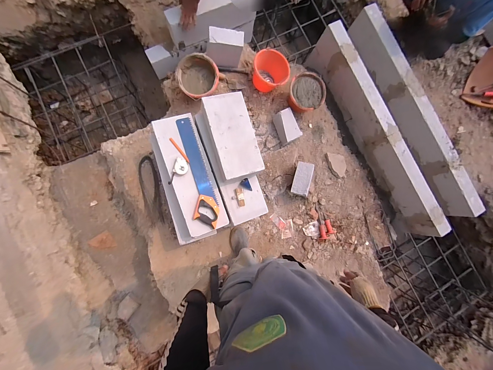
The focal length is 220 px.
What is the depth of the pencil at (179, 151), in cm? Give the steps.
Edge pixels: (170, 137), (189, 162)
Real size parallel to the image plane: about 15.3 cm
Size in pixels = sqrt((189 - 170)^2 + (162 - 137)^2) = 31 px
Depth = focal length * real size / size in pixels = 220 * 15.3 / 31 = 108.6 cm
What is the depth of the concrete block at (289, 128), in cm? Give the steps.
Edge pixels: (279, 111), (293, 140)
Real size parallel to the image plane: about 20.8 cm
Size in pixels = sqrt((293 - 279)^2 + (140 - 111)^2) = 32 px
Depth = focal length * real size / size in pixels = 220 * 20.8 / 32 = 143.0 cm
